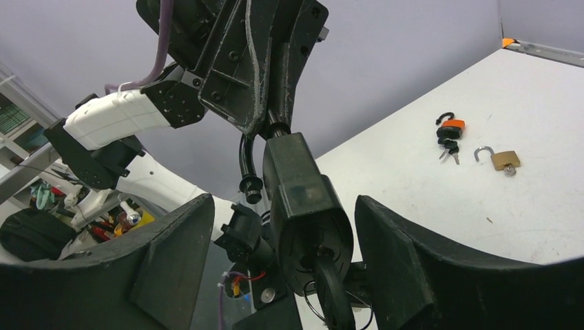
Input: How far back from the lens is point [505, 238] (centimeters)? Just the number.
Output: 43.4
Input: Need the farther of point [264, 289] and point [429, 67] from the camera.
Output: point [429, 67]
Input: Which has the larger depth value, point [19, 34] or point [249, 117]?
Output: point [19, 34]
Input: Q: distance between point [249, 117] and point [505, 238] (centimeters)? Just the number.
Output: 45.6
Input: is the camera less than 13 cm away from point [446, 256]
True or false?
Output: True.
Input: Not the pixel distance, the real one: how far is point [19, 34] from point [429, 67] (centimeters)? Just the number.
Output: 92.2
Input: Point [347, 45]: more than 140 cm from the lens or not? True or false?
Output: False.
